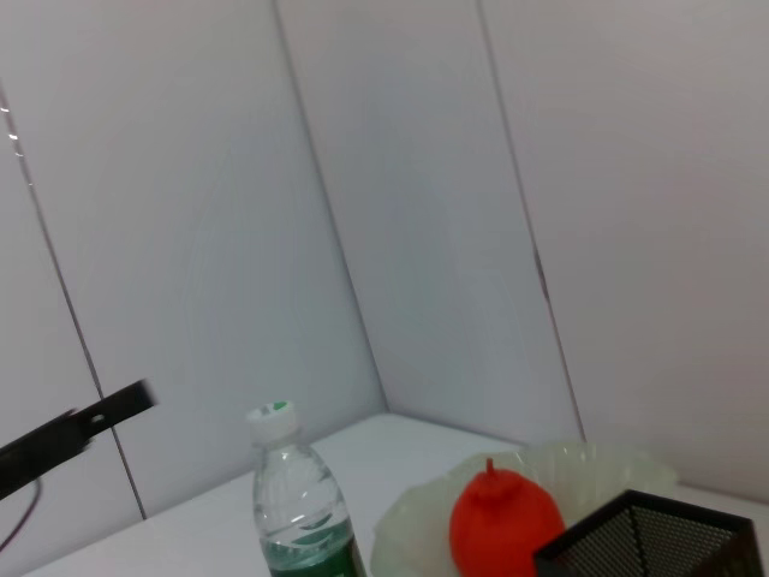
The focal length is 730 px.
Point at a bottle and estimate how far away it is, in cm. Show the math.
Position in the image: (300, 505)
Endpoints: (253, 507), (336, 484)
Size in pixels = √((336 - 253)² + (507 - 484)²) = 86 px
Actual size ≈ 5.5 cm
Distance from the camera = focal length · actual size / size in pixels = 730 · 5.5 / 86 = 46.7 cm
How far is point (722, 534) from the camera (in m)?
0.331
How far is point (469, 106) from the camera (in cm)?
67.3
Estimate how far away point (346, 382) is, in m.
1.009
